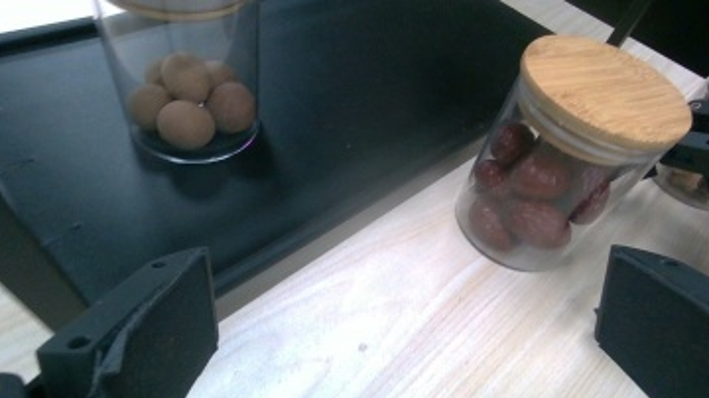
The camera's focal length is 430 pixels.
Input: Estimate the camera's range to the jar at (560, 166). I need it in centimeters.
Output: 16.7 centimeters
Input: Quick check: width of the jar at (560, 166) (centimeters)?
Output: 6.1 centimeters
